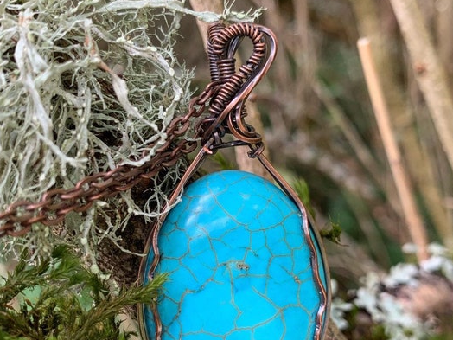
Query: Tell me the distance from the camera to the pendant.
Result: 12.2 cm.
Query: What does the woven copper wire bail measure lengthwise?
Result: 1.9 cm.
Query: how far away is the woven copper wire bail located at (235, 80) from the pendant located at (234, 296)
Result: 3.3 cm.
